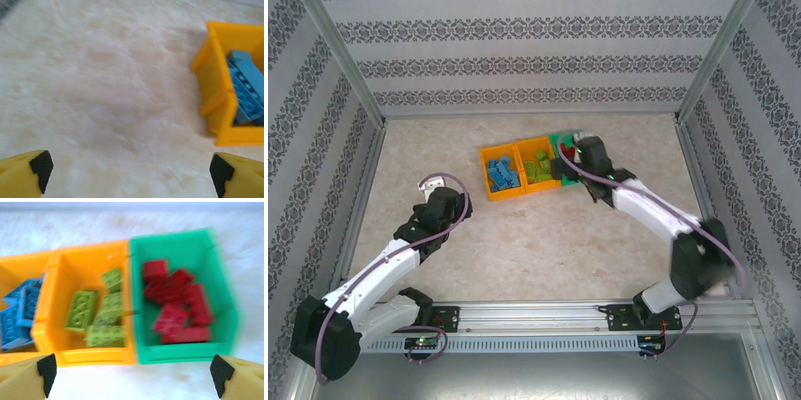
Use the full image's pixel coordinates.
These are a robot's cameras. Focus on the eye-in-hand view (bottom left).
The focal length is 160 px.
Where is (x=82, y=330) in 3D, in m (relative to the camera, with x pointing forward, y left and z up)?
(0.246, 0.076, -0.042)

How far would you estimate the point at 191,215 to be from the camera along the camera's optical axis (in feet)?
1.176

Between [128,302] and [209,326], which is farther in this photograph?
[209,326]

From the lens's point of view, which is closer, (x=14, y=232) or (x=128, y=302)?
(x=128, y=302)

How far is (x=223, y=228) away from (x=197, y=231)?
14.4 centimetres

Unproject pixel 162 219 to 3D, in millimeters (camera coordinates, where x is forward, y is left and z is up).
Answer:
(366, -69, 189)

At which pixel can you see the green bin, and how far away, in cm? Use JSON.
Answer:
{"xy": [182, 352], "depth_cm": 20.4}

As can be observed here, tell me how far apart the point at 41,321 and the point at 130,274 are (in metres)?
0.134

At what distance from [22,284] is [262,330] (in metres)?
0.417

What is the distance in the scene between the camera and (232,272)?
288 mm

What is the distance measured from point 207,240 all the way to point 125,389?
0.245 meters

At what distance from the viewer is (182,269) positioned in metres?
0.275

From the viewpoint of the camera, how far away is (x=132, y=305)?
0.203 m

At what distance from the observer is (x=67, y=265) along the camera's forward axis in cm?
27.6

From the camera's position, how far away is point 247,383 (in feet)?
0.212

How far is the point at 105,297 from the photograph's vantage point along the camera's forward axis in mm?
261

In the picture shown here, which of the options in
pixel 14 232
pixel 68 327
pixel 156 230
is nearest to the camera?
pixel 68 327

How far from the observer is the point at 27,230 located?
42.1 centimetres
